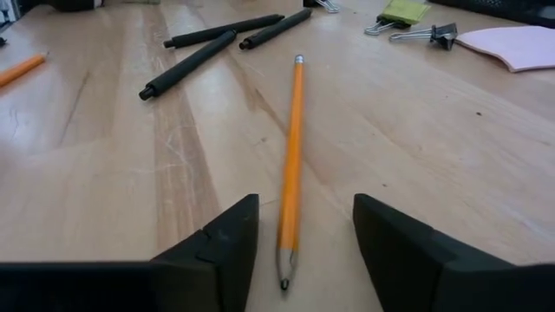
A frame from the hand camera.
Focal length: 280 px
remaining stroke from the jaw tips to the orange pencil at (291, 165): 2.2 cm
